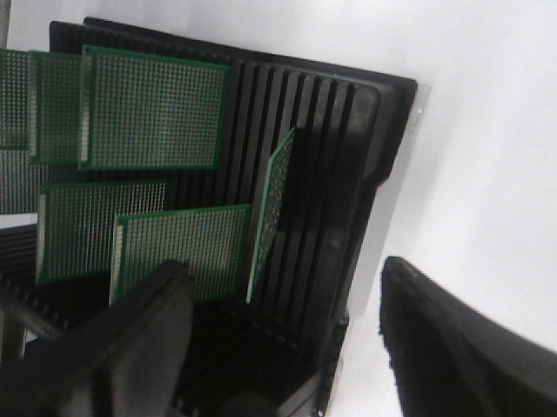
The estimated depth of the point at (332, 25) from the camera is 249 millimetres.
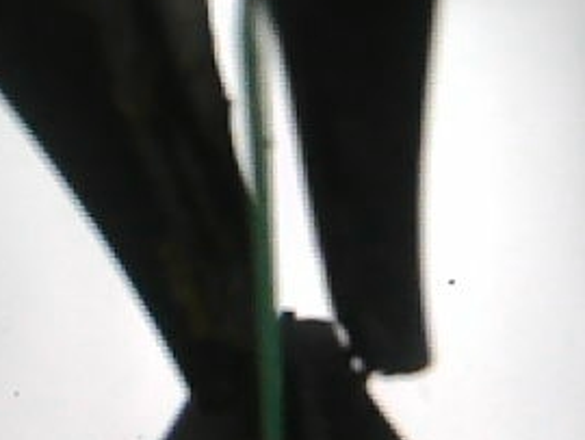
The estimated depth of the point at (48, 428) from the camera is 276 millimetres.
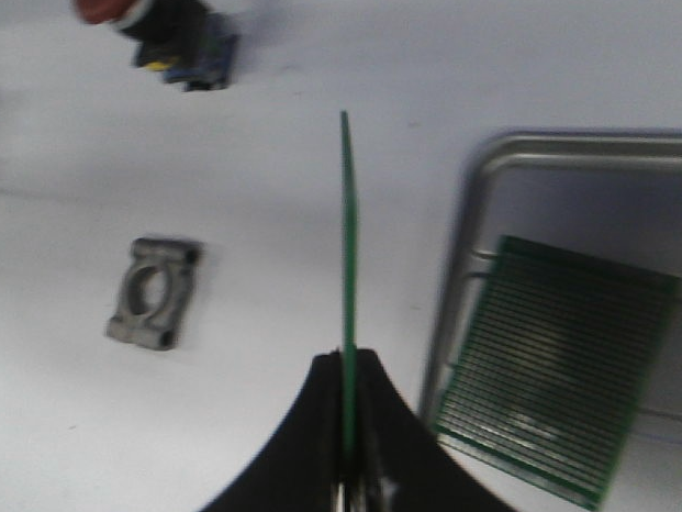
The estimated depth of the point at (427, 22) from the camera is 222 millimetres.
